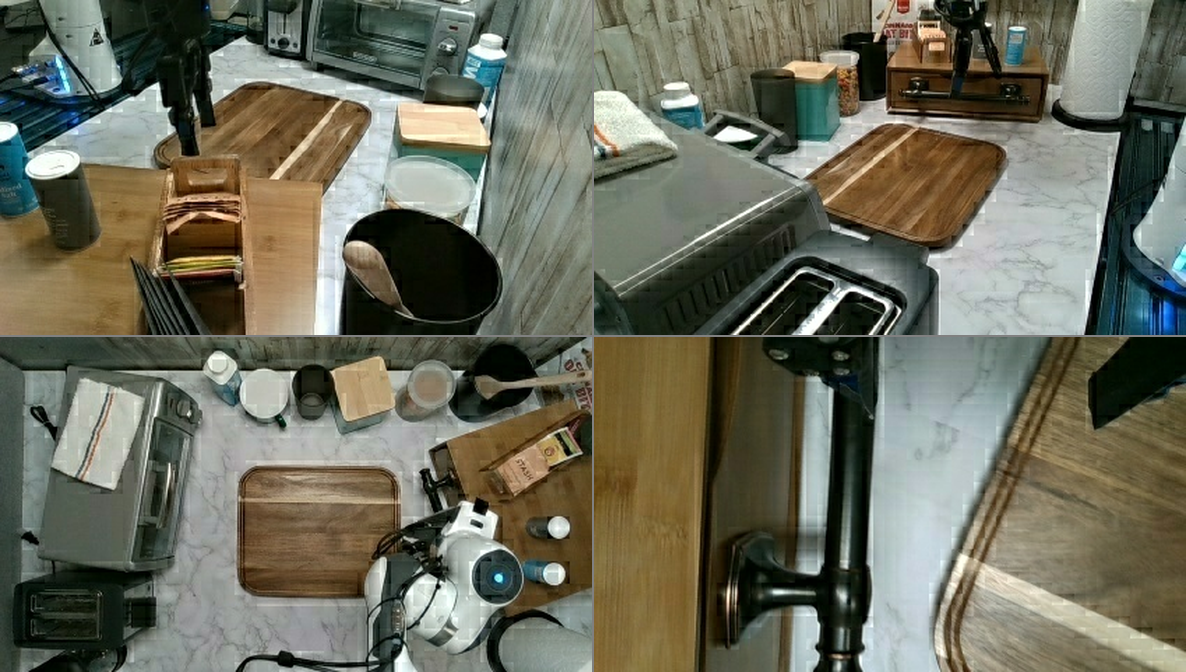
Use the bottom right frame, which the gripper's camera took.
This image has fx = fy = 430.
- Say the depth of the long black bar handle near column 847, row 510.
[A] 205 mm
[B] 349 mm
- A
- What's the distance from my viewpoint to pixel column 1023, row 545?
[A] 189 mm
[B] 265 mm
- B
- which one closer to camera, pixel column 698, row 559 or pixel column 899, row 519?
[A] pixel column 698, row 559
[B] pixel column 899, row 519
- A
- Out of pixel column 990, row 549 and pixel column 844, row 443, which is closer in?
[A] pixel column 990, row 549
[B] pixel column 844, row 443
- B
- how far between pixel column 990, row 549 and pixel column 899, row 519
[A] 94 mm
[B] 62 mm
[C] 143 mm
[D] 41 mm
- B
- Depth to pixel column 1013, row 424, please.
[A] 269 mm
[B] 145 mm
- A
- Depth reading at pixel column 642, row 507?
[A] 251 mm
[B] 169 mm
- B
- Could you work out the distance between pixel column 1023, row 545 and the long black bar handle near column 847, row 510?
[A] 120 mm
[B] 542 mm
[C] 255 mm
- A
